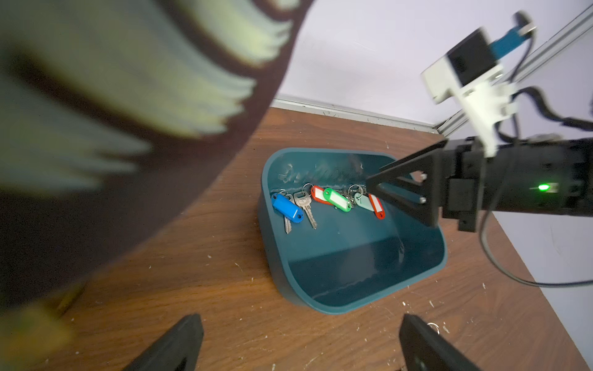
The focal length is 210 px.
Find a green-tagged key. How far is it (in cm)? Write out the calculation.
Pixel: (332, 196)
Opposite edges: (323, 191), (351, 208)
Span in the image = √((351 - 323)² + (208 - 191)²) = 33 px
True span ≈ 5.1 cm
Depth = focal length · true span / span in the image = 210 · 5.1 / 33 = 32.5 cm
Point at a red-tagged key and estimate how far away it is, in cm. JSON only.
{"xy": [380, 207], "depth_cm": 35.1}
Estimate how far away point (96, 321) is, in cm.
16.0
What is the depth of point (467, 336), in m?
0.322
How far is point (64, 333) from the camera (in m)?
0.150
